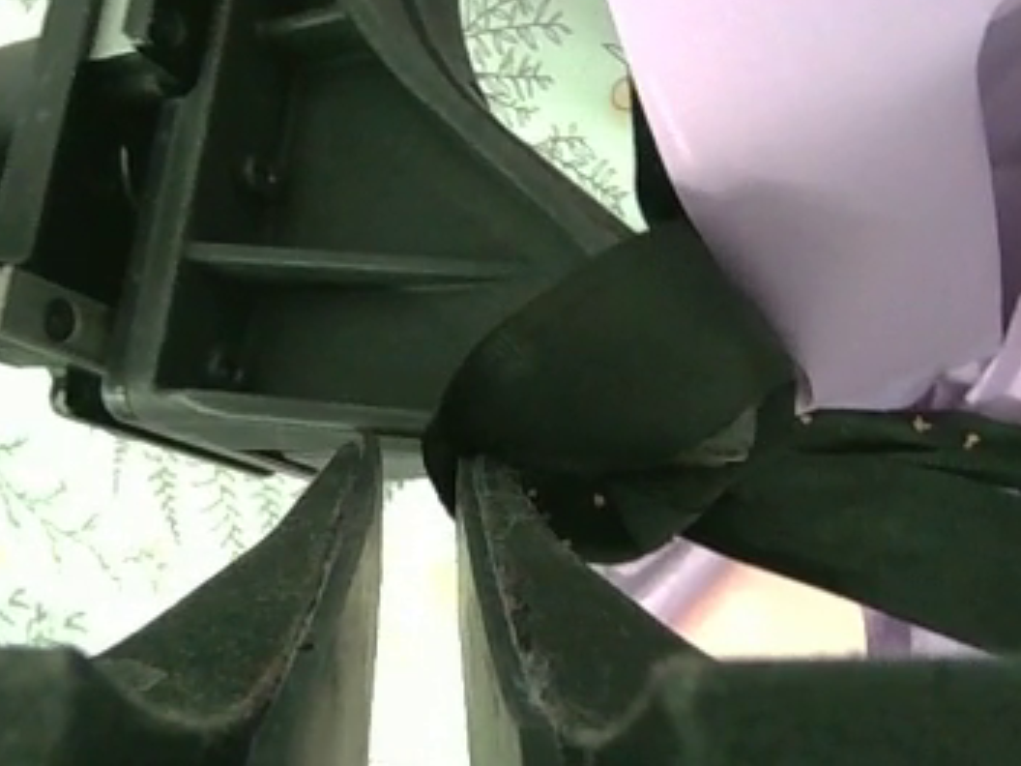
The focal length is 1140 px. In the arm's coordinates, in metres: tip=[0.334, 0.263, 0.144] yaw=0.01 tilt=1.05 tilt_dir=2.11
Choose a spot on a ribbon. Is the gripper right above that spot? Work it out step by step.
Ribbon: at (630, 390)
Spot straight below the gripper: (814, 408)
Offset right in the picture: about 0.025 m (as if seen from straight overhead; perspective puts the point's pixel left of the landing spot)
Offset up in the picture: about 0.012 m
Picture right, in the arm's axes = (cos(yaw), sin(yaw)) = (cos(0.01), sin(0.01)) = (1.000, 0.010)
Picture up, in the arm's axes = (-sin(yaw), cos(yaw)) = (-0.010, 1.000)
Move = offset right * picture right + offset up * picture up = 0.025 * (1.000, 0.010) + 0.012 * (-0.010, 1.000) = (0.025, 0.012) m
Target = tip + move = (0.334, 0.263) + (0.025, 0.012) = (0.359, 0.275) m
Length of the move = sqrt(0.025^2 + 0.012^2) = 0.028 m
Lined up (within 0.02 m)? 0.028 >= 0.02, so no
